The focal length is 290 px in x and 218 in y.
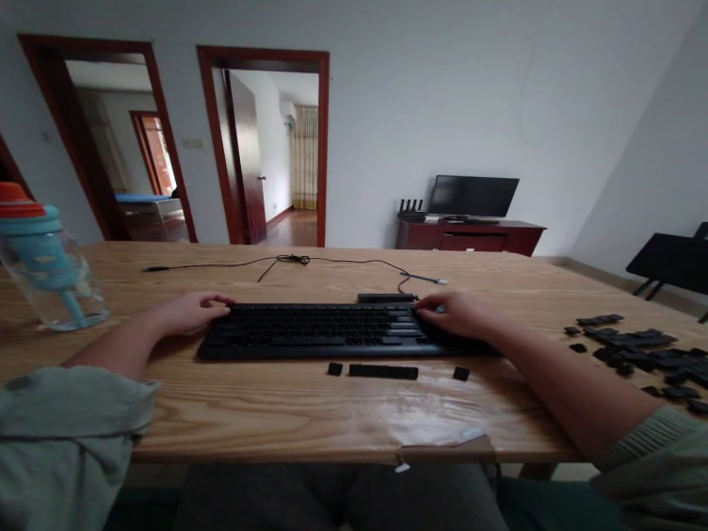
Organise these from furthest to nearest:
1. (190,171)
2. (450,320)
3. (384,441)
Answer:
(190,171)
(450,320)
(384,441)

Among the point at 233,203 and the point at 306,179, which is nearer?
the point at 233,203

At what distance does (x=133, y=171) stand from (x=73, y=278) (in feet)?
23.400

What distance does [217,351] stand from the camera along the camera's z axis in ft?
1.149

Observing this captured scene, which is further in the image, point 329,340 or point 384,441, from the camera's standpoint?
point 329,340

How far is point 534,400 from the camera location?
30.5 cm

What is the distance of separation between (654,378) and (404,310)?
12.50 inches

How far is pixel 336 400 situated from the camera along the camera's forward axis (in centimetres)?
29.0

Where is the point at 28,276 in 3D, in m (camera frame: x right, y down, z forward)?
(-0.410, 0.019, 0.350)

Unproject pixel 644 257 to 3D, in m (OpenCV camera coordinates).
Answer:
(2.219, -0.069, 2.317)

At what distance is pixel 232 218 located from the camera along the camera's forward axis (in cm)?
273.5

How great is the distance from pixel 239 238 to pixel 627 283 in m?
3.439

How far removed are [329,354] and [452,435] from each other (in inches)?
6.84

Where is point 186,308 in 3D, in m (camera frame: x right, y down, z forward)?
(-0.215, 0.074, 0.360)

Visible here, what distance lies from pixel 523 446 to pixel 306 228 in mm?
6179

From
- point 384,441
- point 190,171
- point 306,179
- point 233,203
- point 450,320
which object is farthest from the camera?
point 306,179

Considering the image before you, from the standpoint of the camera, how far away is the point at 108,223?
2.774 m

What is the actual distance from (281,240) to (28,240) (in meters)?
4.797

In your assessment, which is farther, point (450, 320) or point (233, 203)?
point (233, 203)

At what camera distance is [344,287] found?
1.956 ft

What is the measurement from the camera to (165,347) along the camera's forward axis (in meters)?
0.355

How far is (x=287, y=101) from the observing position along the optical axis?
4659 millimetres

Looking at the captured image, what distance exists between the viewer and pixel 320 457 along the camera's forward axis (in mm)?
231
